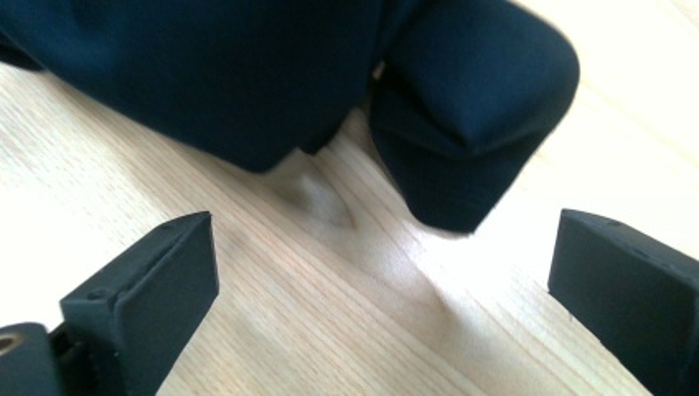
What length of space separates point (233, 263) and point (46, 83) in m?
0.090

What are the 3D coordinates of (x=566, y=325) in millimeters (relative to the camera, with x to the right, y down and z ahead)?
(75, 44, 123)

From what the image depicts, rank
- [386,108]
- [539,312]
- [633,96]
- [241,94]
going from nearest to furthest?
[241,94]
[386,108]
[539,312]
[633,96]

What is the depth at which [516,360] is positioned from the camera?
0.116 m

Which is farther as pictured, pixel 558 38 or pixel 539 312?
pixel 539 312

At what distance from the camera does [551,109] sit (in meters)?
0.086

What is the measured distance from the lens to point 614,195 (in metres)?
0.147

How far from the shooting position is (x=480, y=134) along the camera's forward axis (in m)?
0.076

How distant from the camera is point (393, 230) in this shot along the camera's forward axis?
0.125m

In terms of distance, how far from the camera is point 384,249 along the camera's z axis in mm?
121

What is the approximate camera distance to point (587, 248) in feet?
0.253

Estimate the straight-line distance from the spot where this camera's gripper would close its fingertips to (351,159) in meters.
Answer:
0.029

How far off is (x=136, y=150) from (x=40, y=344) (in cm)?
8.3

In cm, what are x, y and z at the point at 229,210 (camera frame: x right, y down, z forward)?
(-3.9, 0.4, 11.7)

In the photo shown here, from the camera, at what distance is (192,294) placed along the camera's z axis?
7.4 cm

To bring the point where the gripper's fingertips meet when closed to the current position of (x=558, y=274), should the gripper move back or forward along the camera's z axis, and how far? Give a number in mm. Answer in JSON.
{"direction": "back", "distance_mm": 26}

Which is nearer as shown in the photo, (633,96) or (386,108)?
(386,108)

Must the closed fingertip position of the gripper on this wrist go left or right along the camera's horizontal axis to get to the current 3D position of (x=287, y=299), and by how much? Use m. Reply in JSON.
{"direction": "left", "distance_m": 0.028}

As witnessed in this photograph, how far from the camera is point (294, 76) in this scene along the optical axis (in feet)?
0.230

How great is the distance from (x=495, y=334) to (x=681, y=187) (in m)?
0.115

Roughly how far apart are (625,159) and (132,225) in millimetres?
195

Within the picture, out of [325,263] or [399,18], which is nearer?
[399,18]

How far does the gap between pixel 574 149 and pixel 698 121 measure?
7.7 cm

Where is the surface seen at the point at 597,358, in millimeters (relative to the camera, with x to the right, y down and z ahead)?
(85, 55, 121)

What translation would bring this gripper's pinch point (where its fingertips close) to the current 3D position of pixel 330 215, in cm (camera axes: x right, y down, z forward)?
(-1.5, -0.1, 1.0)

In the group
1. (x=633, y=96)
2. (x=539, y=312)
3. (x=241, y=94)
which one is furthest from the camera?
(x=633, y=96)

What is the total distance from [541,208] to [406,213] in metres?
0.056
